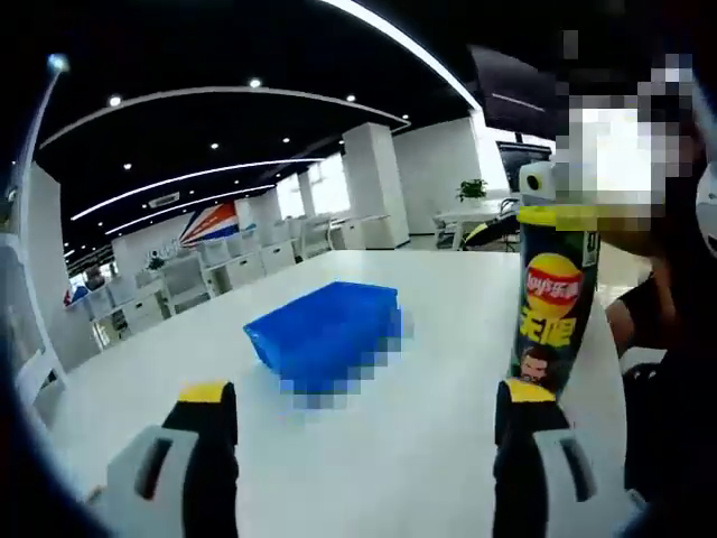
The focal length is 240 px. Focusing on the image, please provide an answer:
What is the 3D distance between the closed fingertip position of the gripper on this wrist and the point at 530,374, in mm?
138

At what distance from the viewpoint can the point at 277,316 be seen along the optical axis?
401mm

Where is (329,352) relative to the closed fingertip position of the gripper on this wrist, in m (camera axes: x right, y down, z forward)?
(-0.046, 0.057, 0.180)

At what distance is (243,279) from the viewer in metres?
2.170

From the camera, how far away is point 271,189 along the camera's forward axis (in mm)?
5950

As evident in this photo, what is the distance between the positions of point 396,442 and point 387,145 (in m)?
4.941

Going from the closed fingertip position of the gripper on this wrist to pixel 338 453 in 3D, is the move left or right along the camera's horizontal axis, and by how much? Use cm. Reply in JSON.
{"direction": "left", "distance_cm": 2.6}

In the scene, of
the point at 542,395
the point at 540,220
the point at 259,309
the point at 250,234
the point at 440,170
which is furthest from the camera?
the point at 440,170

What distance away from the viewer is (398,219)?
15.071 feet

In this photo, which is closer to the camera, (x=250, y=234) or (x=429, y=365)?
(x=429, y=365)

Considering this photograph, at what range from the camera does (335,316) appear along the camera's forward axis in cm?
44.8

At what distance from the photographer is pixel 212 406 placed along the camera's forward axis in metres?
0.067

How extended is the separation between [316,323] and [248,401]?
19.6cm

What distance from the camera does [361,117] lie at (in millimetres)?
3944

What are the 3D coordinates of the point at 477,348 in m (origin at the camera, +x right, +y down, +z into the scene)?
(0.170, 0.114, 0.317)

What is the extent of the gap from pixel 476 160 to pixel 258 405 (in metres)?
4.983

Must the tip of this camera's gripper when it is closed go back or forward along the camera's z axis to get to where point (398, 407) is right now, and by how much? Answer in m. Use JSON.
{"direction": "forward", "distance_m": 0.123}

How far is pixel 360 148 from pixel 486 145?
2.553 m

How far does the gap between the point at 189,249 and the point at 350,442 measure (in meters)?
2.271

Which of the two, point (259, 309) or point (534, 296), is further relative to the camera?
point (259, 309)

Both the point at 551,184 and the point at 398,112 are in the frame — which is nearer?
the point at 551,184

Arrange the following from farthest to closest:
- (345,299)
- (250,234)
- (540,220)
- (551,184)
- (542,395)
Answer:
(250,234) > (345,299) > (551,184) > (540,220) > (542,395)

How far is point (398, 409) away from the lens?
0.244 metres

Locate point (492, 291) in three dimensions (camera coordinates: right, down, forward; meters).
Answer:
(0.285, 0.043, 0.475)

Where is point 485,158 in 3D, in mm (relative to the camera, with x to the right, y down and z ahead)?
(2370, -2263, 3823)

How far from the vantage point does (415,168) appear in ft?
15.724

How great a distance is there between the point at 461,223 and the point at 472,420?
7.251ft
